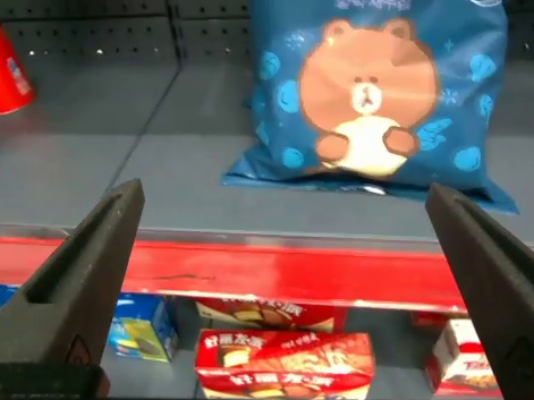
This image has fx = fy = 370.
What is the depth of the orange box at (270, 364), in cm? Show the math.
True span ≈ 24.4 cm
Endpoints: (195, 363), (374, 366)
Apparent span = sqrt((374 - 195)^2 + (366 - 363)^2) = 179 px
Distance from the camera = focal length * true span / apparent span = 370 * 24.4 / 179 = 50.4 cm
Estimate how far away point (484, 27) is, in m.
0.222
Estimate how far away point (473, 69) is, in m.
0.230
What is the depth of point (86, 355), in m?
0.081
